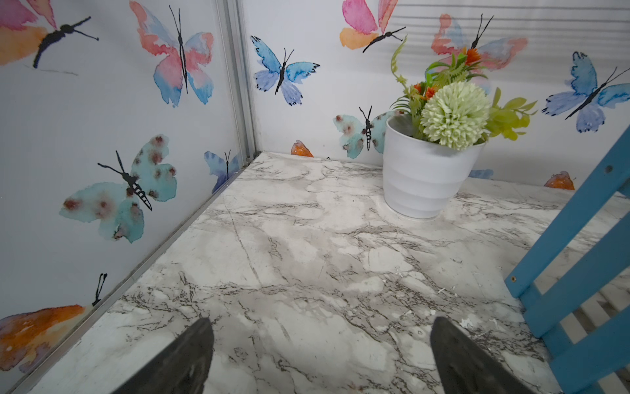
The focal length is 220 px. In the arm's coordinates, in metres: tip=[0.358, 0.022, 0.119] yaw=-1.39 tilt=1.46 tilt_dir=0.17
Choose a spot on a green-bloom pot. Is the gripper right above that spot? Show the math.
Green-bloom pot: at (423, 181)
Where the gripper would land: below the image
Offset right in the image ≈ 0.137 m
Offset up in the image ≈ 0.195 m
Image right, in the arm's axes = (cos(yaw), sin(yaw)) = (cos(-1.39), sin(-1.39)) = (0.180, -0.984)
Image up, in the arm's axes = (-sin(yaw), cos(yaw)) = (0.984, 0.180)
Move = offset right × image right + offset up × image up = 0.137 × (0.180, -0.984) + 0.195 × (0.984, 0.180) = (0.217, -0.100) m
Goal = tip + move = (0.358, 0.022) + (0.217, -0.100) = (0.575, -0.078) m
Length of the move = √(0.217² + (-0.100)²) = 0.239 m
Lined up (within 0.02 m)? 0.239 ≥ 0.02, so no
